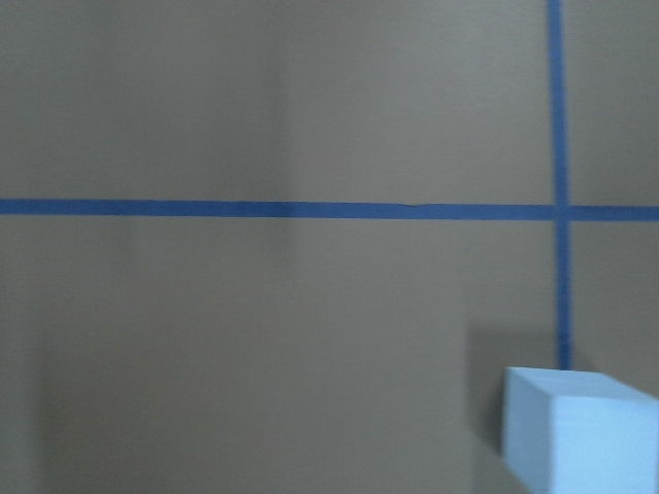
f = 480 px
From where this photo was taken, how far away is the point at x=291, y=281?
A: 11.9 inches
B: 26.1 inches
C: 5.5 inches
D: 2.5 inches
A

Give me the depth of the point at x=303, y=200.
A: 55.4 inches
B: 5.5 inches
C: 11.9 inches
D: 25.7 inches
C

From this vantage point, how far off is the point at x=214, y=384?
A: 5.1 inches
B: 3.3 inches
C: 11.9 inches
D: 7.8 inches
C

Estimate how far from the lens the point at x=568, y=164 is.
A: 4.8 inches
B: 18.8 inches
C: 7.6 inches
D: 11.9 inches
D

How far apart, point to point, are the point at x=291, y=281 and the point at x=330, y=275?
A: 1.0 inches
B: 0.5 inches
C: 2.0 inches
A

